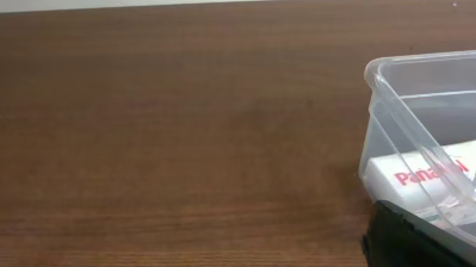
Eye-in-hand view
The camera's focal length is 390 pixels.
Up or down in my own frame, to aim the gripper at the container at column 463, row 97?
Down.
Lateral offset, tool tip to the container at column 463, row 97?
8.4 in to the right.
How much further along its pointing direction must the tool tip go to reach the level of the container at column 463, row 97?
7.4 in.
